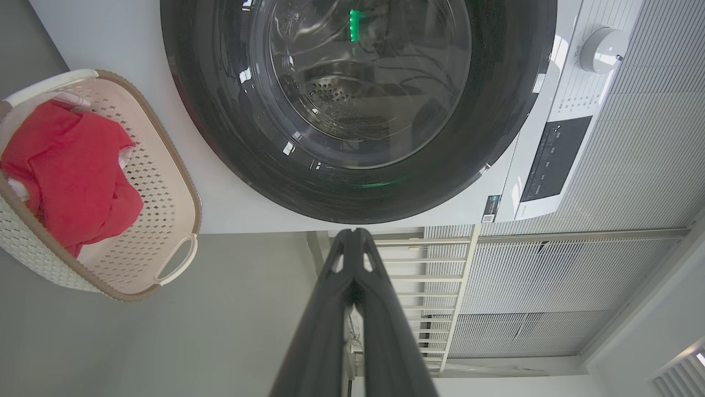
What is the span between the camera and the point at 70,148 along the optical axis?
1.090 feet

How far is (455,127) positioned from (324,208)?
0.255 m

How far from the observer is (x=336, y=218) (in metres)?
0.484

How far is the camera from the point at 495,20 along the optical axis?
1.009 ft

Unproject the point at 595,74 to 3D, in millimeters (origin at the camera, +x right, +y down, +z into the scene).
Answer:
(332, -189, 351)

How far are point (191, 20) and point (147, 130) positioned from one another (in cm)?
19.4

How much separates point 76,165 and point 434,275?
2.014m

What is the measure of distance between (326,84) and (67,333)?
1.927 ft

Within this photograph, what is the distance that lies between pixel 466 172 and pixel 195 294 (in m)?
0.757

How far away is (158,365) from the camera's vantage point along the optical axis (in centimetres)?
60.4

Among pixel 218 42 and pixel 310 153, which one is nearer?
pixel 218 42

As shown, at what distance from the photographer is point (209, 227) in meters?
0.561

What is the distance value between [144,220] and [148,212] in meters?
0.020

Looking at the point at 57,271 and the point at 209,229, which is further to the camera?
the point at 209,229

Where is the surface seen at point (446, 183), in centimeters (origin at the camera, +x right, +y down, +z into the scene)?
(15.2, -4.6, 43.6)

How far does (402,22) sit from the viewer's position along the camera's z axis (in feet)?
1.195

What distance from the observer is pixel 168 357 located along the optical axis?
2.100 ft

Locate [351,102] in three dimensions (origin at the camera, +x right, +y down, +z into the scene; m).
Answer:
(-0.004, -0.184, 0.448)

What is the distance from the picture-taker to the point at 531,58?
31.3 centimetres

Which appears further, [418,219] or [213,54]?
[418,219]

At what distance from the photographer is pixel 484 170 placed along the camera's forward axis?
407mm
